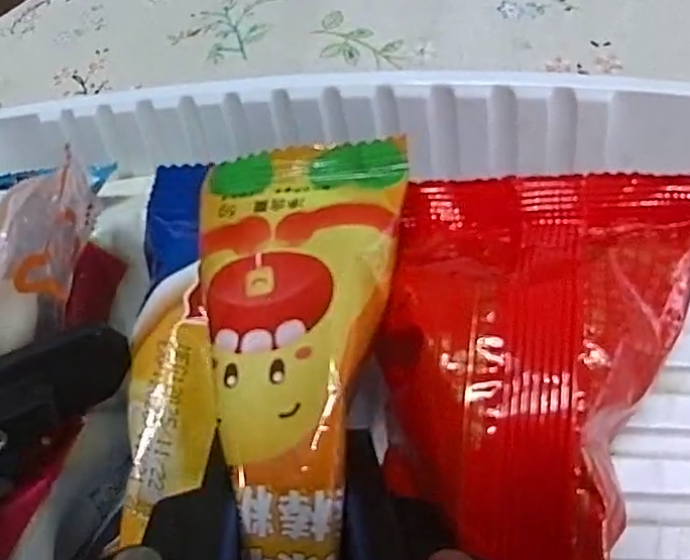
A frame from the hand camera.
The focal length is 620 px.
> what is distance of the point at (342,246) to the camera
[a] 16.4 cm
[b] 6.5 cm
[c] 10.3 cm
c
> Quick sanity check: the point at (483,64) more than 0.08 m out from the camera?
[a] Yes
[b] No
a
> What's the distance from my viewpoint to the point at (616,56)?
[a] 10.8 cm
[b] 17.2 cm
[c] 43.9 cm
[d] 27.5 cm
b
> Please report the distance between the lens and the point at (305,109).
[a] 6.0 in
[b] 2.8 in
a
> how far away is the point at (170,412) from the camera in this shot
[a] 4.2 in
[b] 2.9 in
a
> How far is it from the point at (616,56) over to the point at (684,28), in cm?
3.2 cm
